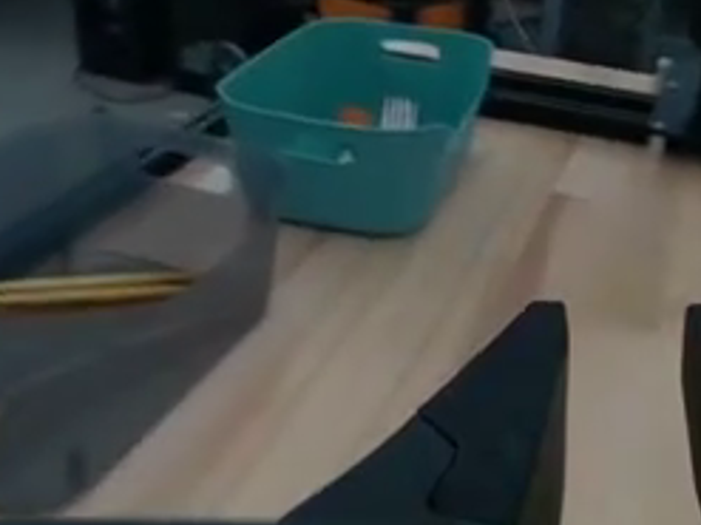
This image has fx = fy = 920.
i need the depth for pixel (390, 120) 72.2 centimetres
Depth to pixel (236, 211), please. 50.7 centimetres
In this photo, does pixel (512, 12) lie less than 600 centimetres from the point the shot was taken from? yes
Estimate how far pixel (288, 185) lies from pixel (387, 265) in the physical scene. 8.2 centimetres
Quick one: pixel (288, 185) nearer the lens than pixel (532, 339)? no
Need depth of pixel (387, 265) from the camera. 55.6 centimetres
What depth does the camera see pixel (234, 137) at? 58.9 centimetres
